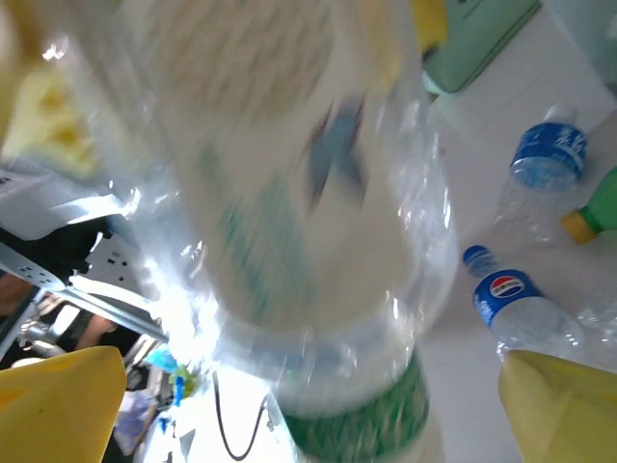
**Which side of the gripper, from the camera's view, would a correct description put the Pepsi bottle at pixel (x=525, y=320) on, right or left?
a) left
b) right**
b

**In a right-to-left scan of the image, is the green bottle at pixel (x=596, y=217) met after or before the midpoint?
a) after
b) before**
b

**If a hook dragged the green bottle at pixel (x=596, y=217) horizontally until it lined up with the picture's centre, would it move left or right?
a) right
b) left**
b

